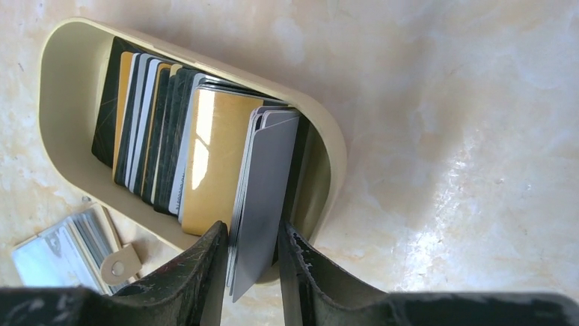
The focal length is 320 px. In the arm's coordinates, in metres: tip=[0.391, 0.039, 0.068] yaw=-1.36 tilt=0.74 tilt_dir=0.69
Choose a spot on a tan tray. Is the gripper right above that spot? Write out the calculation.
Tan tray: at (78, 45)
Going straight down, the gripper lands at: (253, 226)
Error right in the picture ≈ -0.131 m
Error up in the picture ≈ 0.090 m
Picture right, in the arm's axes = (cos(yaw), sin(yaw)) = (cos(-1.36), sin(-1.36)) = (0.209, -0.978)
Picture up, in the arm's axes = (-sin(yaw), cos(yaw)) = (0.978, 0.209)
Move = error right · picture right + error up · picture up = -0.131 · (0.209, -0.978) + 0.090 · (0.978, 0.209) = (0.061, 0.147) m
Target = tip + move = (0.391, 0.039) + (0.061, 0.147) = (0.452, 0.186) m
Distance to move = √(0.061² + 0.147²) = 0.159 m
Lined up (within 0.02 m)? 0.159 ≥ 0.02, so no
